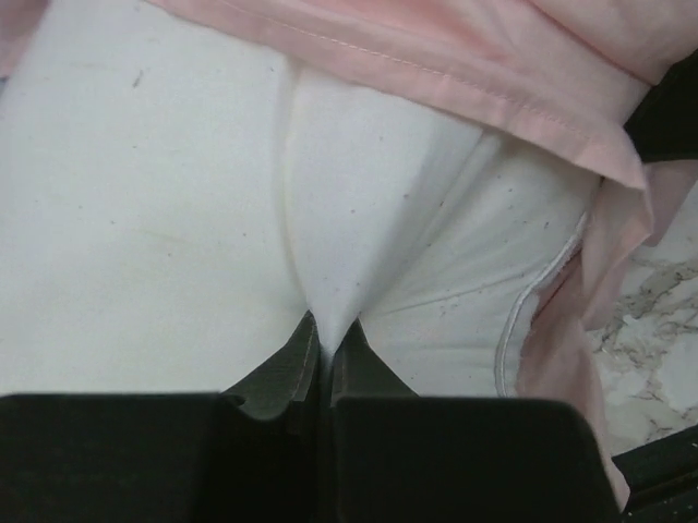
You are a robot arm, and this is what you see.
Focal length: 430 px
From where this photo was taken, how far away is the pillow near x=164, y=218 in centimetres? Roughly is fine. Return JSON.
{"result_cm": 18}
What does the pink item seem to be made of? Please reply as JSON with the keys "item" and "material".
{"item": "pink item", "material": "woven fabric"}
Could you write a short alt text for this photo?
A dark gripper pinches a fold of white fabric beside pink cloth, with a marble-patterned surface at the right.
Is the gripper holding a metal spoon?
No, the gripper is pinching white fabric.
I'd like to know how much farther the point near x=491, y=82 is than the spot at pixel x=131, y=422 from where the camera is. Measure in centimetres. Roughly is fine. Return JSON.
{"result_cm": 10}
